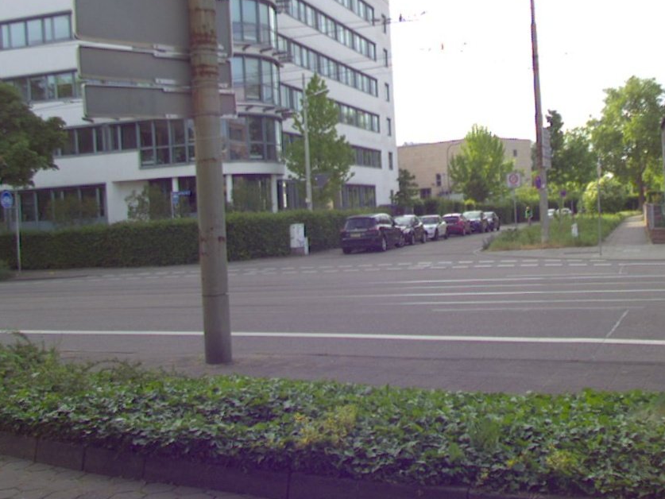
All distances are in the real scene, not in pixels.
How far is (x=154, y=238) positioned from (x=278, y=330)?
2104cm

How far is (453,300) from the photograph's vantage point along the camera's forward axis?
1545cm

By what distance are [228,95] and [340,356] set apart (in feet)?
11.6

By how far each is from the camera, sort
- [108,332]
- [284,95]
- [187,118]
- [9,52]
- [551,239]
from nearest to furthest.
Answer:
1. [187,118]
2. [108,332]
3. [551,239]
4. [9,52]
5. [284,95]

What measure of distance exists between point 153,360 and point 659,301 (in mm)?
8327

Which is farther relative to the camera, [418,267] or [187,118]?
[418,267]

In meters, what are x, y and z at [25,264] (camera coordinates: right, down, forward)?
(-13.37, 0.61, 35.45)

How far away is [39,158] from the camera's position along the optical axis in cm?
3411

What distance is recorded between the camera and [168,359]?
10380 millimetres

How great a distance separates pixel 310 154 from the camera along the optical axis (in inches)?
1615

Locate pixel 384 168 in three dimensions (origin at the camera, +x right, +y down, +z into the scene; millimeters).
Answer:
(4703, -7043, 70973)

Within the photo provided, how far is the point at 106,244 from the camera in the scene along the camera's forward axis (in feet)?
110

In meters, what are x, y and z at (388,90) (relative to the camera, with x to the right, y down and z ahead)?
(5.31, -14.48, 73.41)

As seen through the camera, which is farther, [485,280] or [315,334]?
[485,280]

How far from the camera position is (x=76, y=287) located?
86.0 feet

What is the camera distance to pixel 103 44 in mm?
8860

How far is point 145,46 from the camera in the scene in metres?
9.18

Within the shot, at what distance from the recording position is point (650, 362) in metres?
8.67

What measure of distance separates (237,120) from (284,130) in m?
41.7

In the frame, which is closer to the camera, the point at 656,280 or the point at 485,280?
the point at 656,280

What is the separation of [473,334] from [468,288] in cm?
657

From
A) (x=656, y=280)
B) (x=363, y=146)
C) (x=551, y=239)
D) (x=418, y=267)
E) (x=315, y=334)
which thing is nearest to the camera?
(x=315, y=334)

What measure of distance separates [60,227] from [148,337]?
30.6 metres
